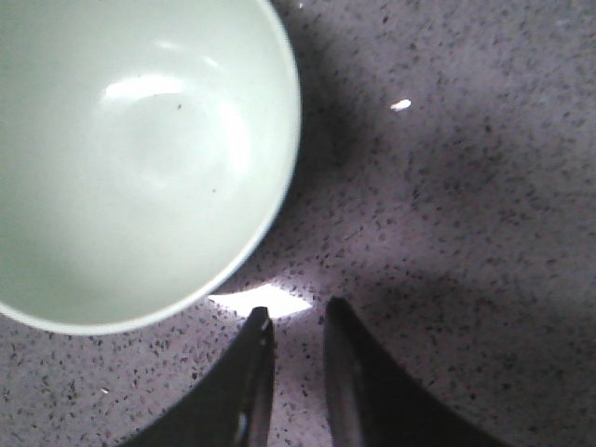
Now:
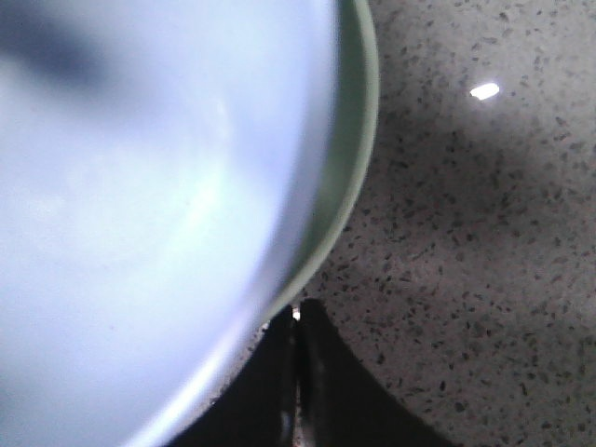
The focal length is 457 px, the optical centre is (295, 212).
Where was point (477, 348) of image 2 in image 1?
[396, 310]
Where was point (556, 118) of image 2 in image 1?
[454, 127]
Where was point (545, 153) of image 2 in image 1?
[446, 154]
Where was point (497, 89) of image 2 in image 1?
[409, 104]
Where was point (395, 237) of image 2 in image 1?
[331, 224]
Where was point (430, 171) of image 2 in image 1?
[358, 170]
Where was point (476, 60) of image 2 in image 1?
[392, 81]
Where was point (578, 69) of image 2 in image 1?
[470, 88]
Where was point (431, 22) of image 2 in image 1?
[357, 51]
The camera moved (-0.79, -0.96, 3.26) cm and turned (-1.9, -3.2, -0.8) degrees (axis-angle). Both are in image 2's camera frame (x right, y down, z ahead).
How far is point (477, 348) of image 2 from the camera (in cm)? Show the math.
In image 1: (396, 310)
Lens distortion: small
Corrected for the turn = (396, 310) rotated by (1.9, 3.2, 0.8) degrees = (421, 297)
Parallax in x = 421 − 477 = -56 px
Pixels from centre = 421 − 295 = 126 px
Depth = (focal length × move right − pixels from centre × move ahead) / parallax = (457 × (-0.79) − 126 × 3.26) / (-56) = (-361.03 − 410.76) / (-56) = -771.79 / (-56) = 13.8 cm
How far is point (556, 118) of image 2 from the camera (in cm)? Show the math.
In image 1: (454, 127)
Lens distortion: small
Corrected for the turn = (454, 127) rotated by (1.9, 3.2, 0.8) degrees = (486, 112)
Parallax in x = 486 − 556 = -70 px
Pixels from centre = 486 − 295 = 191 px
Depth = (focal length × move right − pixels from centre × move ahead) / parallax = (457 × (-0.79) − 191 × 3.26) / (-70) = (-361.03 − 622.66) / (-70) = -983.69 / (-70) = 14.1 cm
